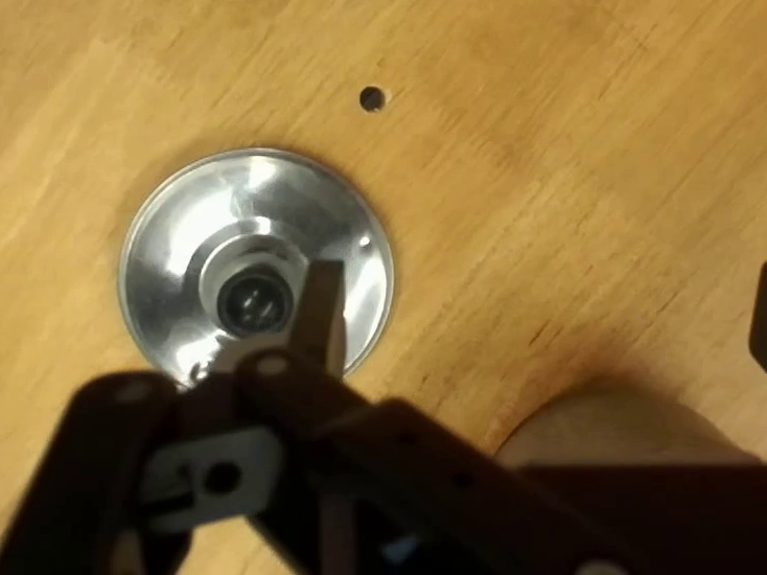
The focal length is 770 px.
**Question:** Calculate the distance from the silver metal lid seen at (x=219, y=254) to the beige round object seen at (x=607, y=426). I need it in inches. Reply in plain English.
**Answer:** Roughly 5.9 inches in a straight line.

